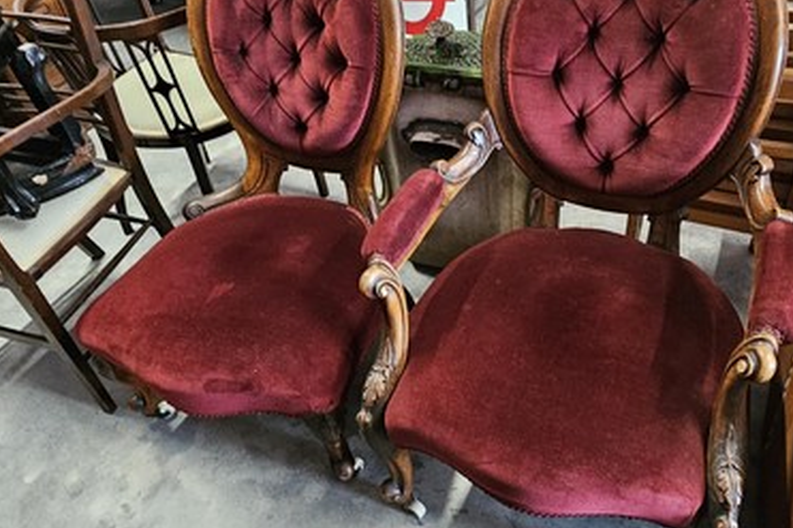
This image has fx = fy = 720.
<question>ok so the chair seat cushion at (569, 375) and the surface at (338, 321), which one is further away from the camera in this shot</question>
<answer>The surface at (338, 321).</answer>
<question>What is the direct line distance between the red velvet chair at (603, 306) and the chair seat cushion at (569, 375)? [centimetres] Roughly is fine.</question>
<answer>15 centimetres.</answer>
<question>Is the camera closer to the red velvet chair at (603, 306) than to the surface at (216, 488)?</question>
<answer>Yes.</answer>
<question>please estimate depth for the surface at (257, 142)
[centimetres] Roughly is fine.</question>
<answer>155 centimetres.</answer>
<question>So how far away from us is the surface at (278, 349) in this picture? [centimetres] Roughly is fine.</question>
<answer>121 centimetres.</answer>
